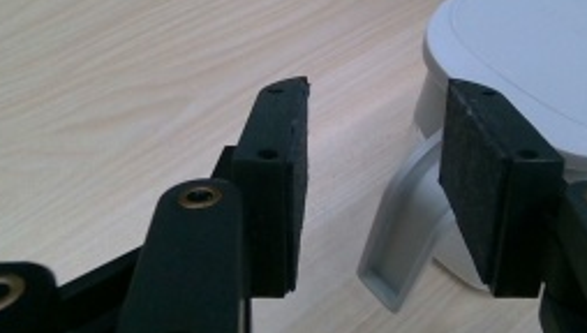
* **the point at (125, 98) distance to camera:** 28.1 centimeters
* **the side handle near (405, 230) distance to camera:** 16.2 centimeters
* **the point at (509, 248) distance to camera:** 8.3 centimeters
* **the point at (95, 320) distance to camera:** 7.3 centimeters
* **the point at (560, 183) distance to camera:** 7.7 centimeters
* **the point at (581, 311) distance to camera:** 7.5 centimeters
